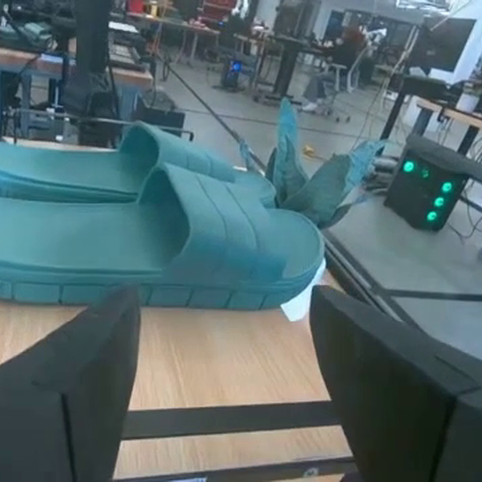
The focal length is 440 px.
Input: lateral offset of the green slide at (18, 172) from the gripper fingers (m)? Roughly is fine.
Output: 0.13m left
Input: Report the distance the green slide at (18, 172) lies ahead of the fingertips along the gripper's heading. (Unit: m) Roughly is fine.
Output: approx. 0.22m
